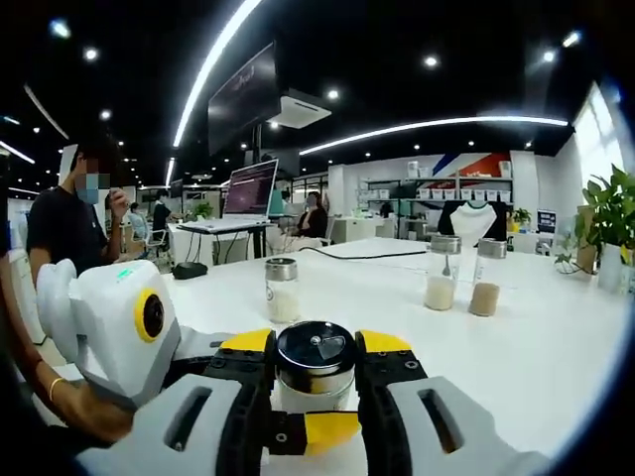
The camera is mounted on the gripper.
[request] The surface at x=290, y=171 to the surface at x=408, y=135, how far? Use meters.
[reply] about 3.9 m
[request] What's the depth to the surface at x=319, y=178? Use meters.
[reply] about 5.6 m
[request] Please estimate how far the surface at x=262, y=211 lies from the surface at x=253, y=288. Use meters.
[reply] about 0.4 m
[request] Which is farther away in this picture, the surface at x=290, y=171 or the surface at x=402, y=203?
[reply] the surface at x=402, y=203
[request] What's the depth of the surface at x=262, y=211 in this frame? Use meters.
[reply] about 0.8 m
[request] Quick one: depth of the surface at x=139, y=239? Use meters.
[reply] about 2.8 m
